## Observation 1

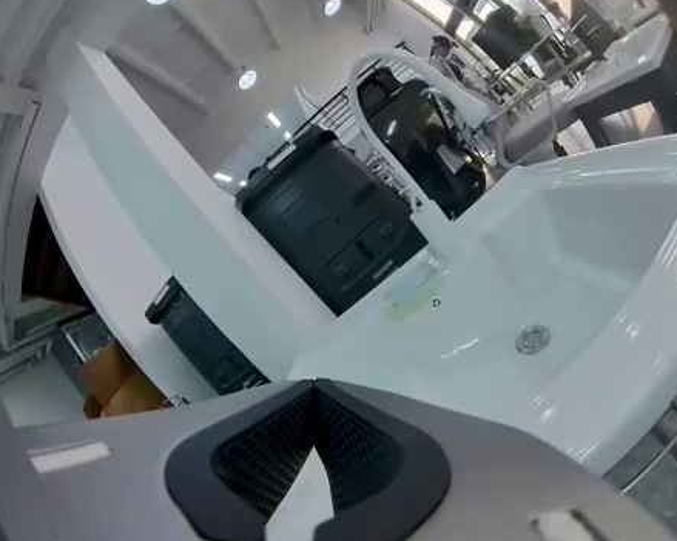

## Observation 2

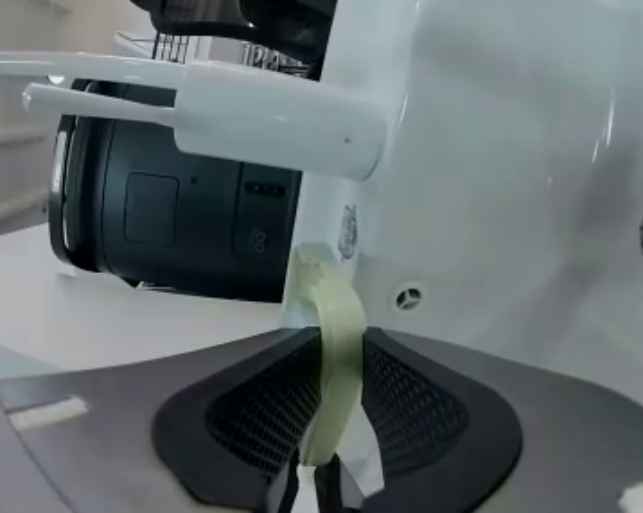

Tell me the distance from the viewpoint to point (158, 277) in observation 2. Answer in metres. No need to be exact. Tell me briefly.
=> Maybe 0.59 m.
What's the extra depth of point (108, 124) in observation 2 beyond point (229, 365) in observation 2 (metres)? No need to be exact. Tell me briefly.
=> Close to 0.40 m.
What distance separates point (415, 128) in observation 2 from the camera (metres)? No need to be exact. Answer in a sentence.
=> I'd say 0.12 m.
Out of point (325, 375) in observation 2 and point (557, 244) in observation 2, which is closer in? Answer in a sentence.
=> That would be point (325, 375) in observation 2.
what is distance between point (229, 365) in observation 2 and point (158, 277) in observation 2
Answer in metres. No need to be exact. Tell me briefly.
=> About 0.61 m apart.
